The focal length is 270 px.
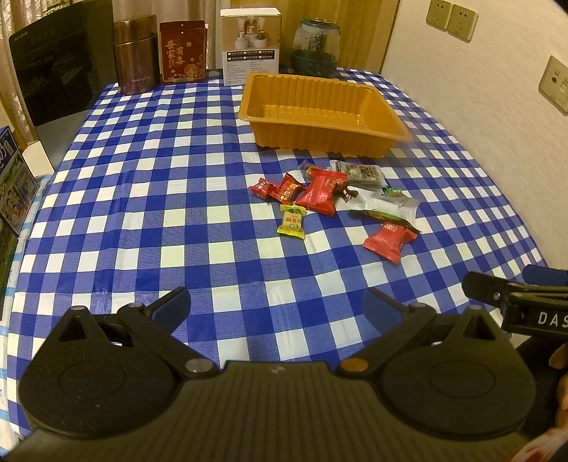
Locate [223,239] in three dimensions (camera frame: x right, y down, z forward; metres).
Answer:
(-0.061, 0.017, 0.300)

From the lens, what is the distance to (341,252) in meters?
0.30

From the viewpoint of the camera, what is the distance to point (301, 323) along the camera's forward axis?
246 millimetres

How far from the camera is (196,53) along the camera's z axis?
510 millimetres

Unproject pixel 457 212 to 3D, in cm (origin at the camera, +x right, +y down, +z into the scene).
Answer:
(29.8, -2.0, 36.6)

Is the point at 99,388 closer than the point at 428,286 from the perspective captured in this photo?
Yes

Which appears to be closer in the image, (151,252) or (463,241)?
(151,252)

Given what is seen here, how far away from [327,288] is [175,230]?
0.610 feet

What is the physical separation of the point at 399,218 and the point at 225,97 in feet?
1.45

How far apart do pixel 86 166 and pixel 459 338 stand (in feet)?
1.62

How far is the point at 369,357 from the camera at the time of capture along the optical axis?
6.2 centimetres

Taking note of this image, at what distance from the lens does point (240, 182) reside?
1.191 ft

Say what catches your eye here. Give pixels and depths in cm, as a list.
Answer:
- empty orange tray (390,122): 41.8 cm
- brown tin (135,53): 44.6 cm
- silver pouch (385,206): 32.4 cm
- white carton (250,41): 49.1 cm
- yellow-green candy (291,221): 31.6 cm
- dark bar pack (362,174): 36.2 cm

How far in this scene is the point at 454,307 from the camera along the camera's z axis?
260mm

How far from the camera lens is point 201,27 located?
459 mm

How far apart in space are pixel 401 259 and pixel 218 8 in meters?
0.72

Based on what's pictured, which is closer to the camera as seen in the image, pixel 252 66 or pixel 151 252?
pixel 151 252

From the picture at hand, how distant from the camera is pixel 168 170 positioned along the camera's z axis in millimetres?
364
